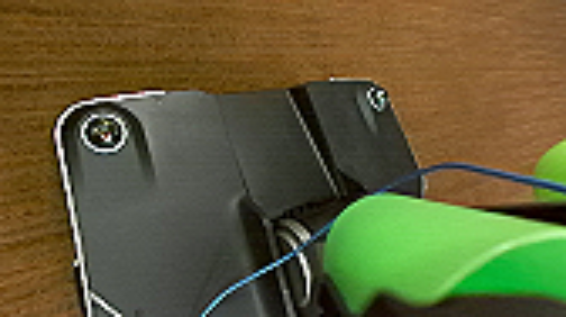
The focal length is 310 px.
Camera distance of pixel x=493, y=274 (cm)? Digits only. 17.3
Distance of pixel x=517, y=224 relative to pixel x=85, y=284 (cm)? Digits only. 42.4
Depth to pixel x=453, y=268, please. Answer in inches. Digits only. 4.5
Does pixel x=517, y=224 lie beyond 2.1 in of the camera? Yep
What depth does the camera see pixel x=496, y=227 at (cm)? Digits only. 13.3
